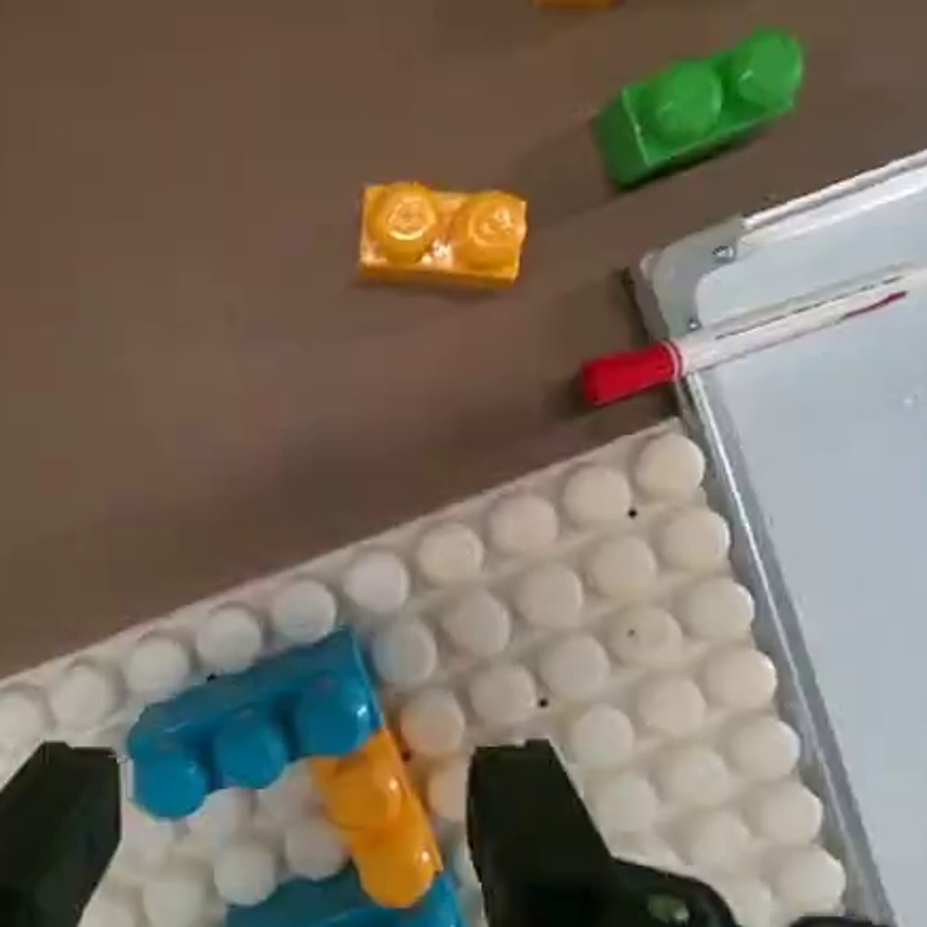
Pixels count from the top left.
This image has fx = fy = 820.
Prompt: Which way would a fan aimed from the green block @ [696, 109] at the blue block @ [306, 703] push the air, left or right as seen by the camera?
Response: left

Prompt: Nudge the orange-yellow block @ [368, 790] a little rightward in the picture: are the green block @ [696, 109] and the orange-yellow block @ [368, 790] then closer together or further apart?
Response: closer together

Prompt: Suppose a robot must pull the blue block @ [306, 703], not push it, so it ends up further off-centre in the image. Which side of the blue block @ [306, 703] should the gripper hold, right or left?
Response: left

